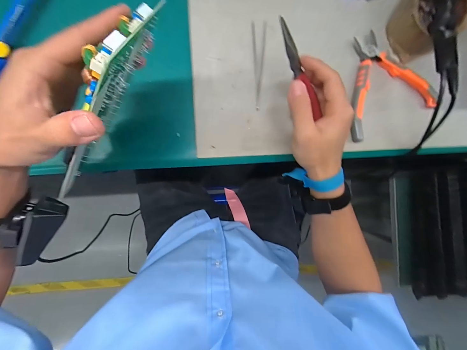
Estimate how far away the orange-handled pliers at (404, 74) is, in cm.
31.2
